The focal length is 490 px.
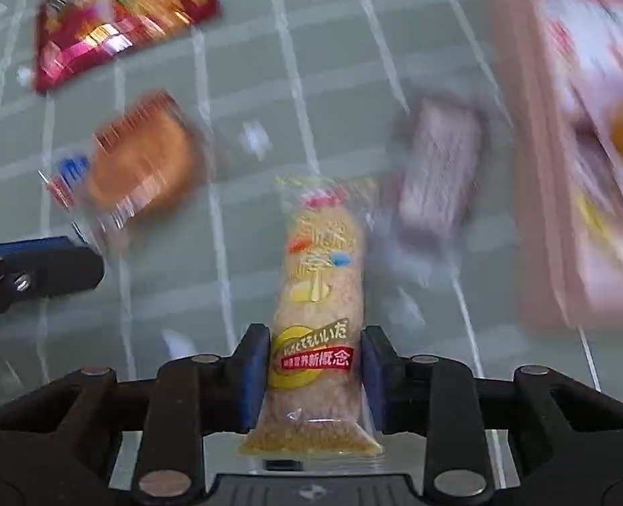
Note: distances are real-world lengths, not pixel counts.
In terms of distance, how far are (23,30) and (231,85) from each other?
7.54 inches

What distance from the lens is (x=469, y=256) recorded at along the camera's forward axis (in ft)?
0.697

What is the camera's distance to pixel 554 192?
0.156 metres

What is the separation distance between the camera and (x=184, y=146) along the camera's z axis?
22.9 centimetres

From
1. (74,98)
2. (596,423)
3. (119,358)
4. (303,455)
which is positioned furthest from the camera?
(74,98)

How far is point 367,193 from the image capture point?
0.227m

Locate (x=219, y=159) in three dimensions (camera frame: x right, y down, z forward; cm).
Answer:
(-4.6, -4.6, 24.3)

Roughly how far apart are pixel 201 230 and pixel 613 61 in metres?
0.220

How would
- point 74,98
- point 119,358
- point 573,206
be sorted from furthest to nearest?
point 74,98
point 119,358
point 573,206

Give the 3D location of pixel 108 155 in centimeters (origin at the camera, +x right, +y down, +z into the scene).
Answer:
(-10.2, -4.7, 23.3)

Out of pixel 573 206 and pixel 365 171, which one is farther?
pixel 365 171

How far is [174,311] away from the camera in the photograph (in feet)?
0.729

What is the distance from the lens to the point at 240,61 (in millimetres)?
259

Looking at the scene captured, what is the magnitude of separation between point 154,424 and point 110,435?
0.013m

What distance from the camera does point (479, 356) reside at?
19.9cm

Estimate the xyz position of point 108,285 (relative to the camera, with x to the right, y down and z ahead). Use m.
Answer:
(-0.099, 0.017, 0.231)

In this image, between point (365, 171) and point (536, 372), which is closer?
point (536, 372)

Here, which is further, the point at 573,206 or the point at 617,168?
the point at 617,168

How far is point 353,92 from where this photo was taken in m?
0.244

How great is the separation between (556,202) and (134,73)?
9.27 inches

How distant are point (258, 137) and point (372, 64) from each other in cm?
7.2

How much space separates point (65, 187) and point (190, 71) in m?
0.095

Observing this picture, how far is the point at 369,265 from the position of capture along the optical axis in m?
0.217
